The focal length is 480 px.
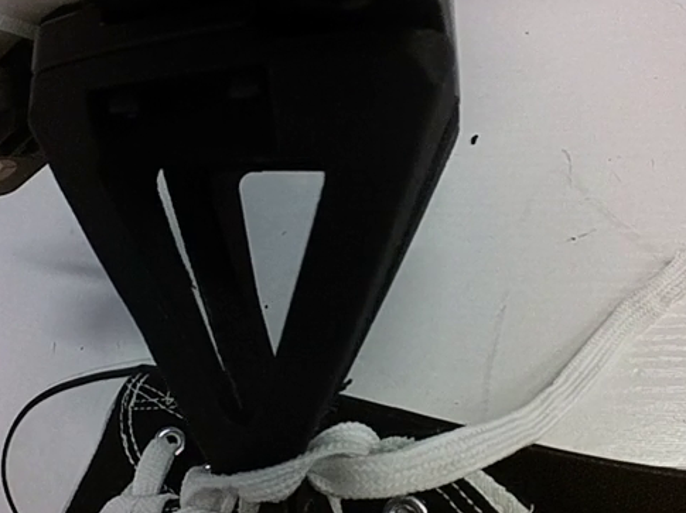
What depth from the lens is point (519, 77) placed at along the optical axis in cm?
19.3

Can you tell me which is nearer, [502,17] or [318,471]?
[318,471]

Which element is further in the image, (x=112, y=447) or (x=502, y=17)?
(x=502, y=17)

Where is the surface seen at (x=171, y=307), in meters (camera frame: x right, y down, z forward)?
(-0.029, 0.009, 0.077)

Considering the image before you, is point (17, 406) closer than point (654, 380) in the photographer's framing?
No

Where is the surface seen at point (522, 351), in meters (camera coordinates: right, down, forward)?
(0.053, 0.028, 0.135)

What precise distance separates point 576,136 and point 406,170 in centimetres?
14.2

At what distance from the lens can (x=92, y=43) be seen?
5.8 centimetres

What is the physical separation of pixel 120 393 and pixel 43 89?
0.346 feet

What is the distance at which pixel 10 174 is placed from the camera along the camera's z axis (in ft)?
0.39

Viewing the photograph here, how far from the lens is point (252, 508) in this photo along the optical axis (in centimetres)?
9.3

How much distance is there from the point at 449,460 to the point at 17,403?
22.6 centimetres

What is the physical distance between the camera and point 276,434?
81 millimetres

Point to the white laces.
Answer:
(355, 460)

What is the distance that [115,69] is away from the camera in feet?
0.19

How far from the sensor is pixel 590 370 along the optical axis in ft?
0.40

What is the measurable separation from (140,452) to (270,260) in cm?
9.3

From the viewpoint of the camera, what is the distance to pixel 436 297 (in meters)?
0.15
